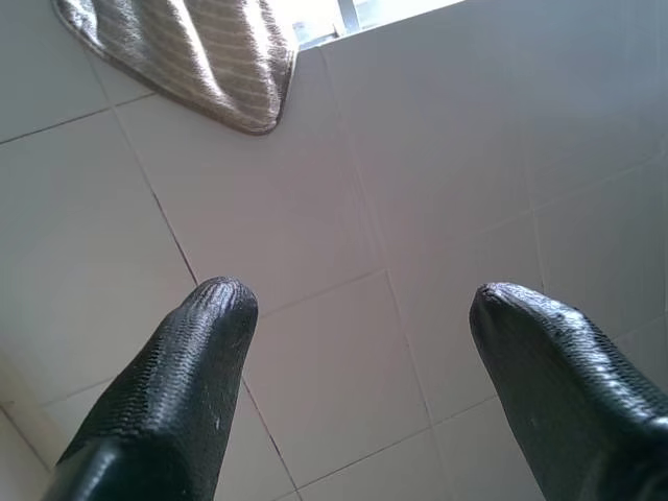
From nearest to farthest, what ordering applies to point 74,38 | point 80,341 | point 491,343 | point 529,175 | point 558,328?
point 558,328 < point 491,343 < point 74,38 < point 80,341 < point 529,175

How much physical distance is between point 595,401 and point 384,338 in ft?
1.47

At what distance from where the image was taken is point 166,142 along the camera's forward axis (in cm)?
37.7

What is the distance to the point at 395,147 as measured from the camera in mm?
431

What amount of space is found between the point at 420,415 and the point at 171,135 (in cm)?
44.6

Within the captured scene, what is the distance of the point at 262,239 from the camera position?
1.394 ft

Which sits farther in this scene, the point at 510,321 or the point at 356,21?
the point at 356,21

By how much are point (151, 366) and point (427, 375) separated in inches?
20.20

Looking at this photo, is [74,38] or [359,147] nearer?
[74,38]

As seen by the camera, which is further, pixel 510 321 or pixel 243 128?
pixel 243 128

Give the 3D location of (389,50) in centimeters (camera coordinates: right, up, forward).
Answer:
(5.2, 19.1, 40.1)

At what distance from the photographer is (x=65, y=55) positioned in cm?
33.9

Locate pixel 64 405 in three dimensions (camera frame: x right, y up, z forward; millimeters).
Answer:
(-274, -155, 426)

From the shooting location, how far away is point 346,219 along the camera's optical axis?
441 millimetres

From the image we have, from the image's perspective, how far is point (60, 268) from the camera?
0.39m

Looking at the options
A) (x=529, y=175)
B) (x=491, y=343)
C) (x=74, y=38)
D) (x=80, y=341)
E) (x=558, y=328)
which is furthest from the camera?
(x=529, y=175)

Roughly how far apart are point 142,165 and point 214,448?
14.17 inches

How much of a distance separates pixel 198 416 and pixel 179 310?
0.02 metres

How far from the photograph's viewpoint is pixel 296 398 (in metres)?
0.49

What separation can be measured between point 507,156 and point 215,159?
0.31 m

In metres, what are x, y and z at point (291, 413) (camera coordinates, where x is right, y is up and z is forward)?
(-0.052, -0.191, 0.498)

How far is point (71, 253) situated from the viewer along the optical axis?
38.5 centimetres

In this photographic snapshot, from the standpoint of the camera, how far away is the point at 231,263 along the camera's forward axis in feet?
1.39
